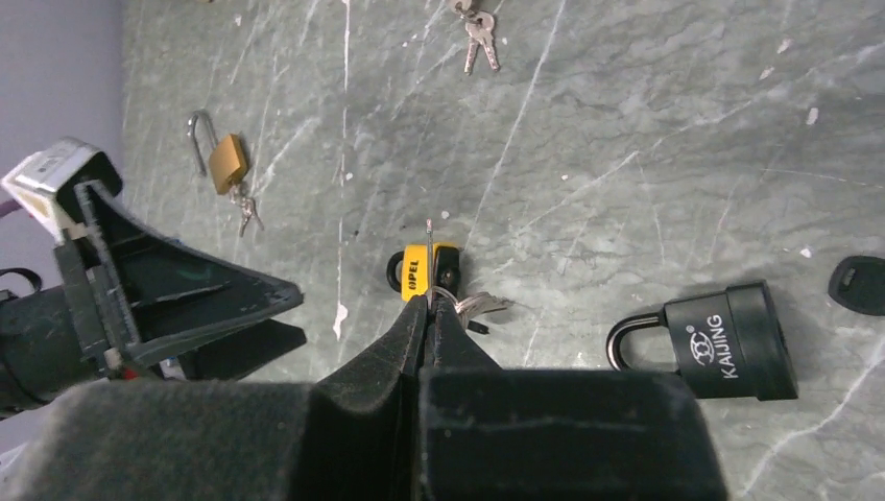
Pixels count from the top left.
axial distance tip to the key @ (480, 28): 24.9 cm.
fingertip-to-yellow padlock @ (229, 167) lateral offset: Left by 24.1 cm.
remaining stroke from fingertips to the black padlock @ (723, 326): 3.3 cm.
lateral correction for the black padlock @ (723, 326): Right by 14.1 cm.
the key @ (480, 28) lateral displacement relative to the gripper: Right by 2.6 cm.
